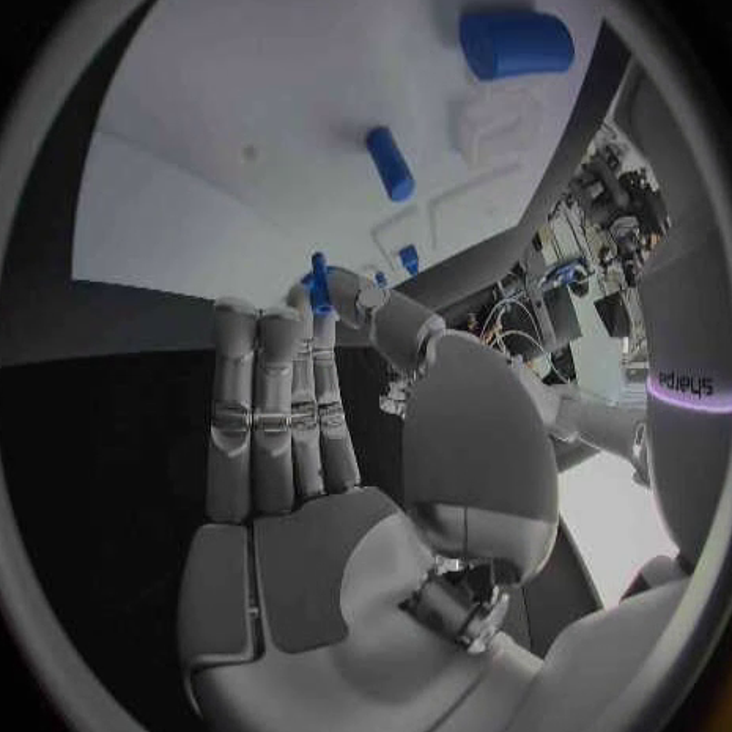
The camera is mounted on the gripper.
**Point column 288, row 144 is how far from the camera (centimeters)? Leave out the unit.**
8.6

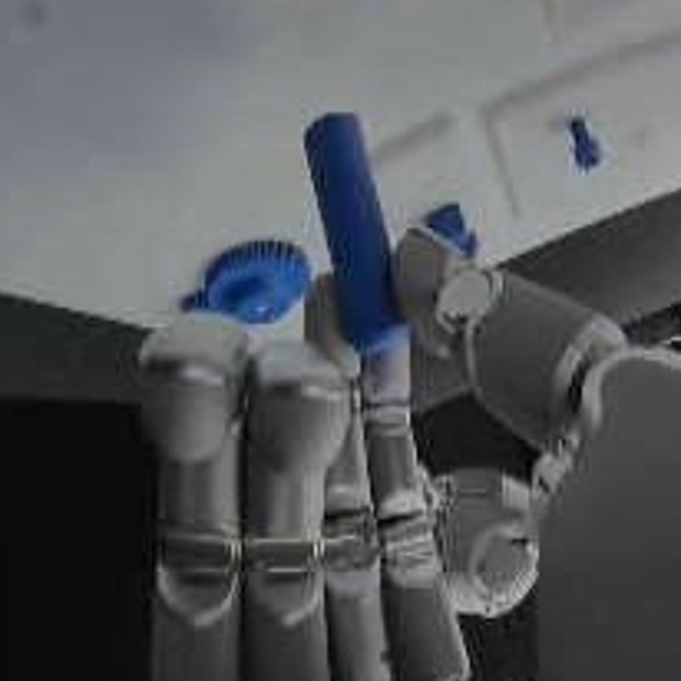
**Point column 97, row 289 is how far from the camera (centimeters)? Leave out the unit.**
23.6

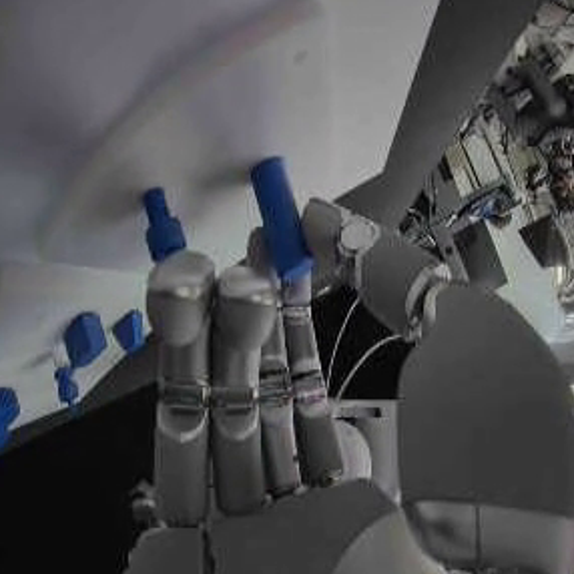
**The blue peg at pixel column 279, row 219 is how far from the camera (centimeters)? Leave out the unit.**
11.3

